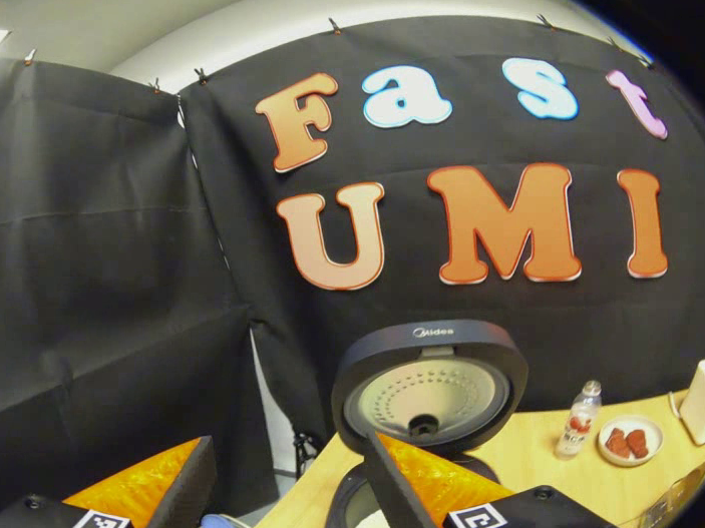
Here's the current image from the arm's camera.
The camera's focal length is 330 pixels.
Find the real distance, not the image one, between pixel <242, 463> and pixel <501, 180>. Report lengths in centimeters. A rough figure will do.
138
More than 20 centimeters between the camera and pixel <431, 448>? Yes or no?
yes
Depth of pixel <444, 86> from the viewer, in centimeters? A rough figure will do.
71
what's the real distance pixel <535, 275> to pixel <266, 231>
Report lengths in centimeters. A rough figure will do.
83
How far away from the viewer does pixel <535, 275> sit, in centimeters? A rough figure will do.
69
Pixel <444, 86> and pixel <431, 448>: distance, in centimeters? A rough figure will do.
90
